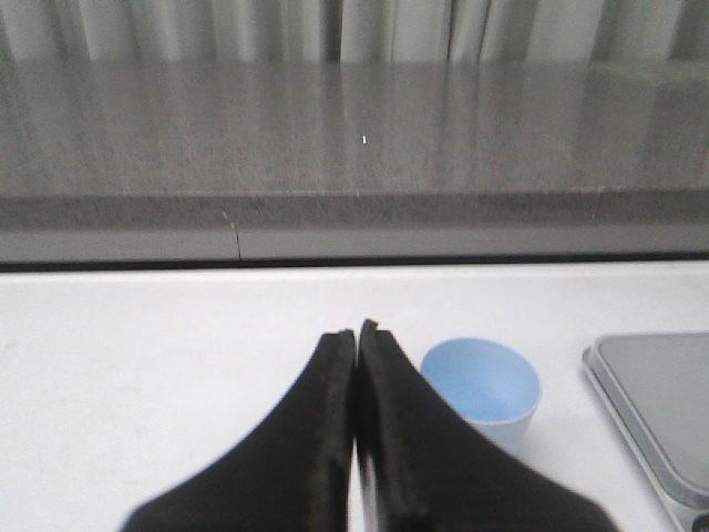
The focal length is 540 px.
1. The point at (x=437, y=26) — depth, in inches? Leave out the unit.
41.9
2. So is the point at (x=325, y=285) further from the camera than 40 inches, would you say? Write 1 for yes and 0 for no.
0
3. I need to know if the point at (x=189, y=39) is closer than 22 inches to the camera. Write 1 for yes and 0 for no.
0
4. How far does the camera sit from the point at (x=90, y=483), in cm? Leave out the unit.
36.7
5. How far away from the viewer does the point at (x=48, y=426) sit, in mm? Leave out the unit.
409
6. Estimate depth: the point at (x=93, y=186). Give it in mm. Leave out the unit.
553
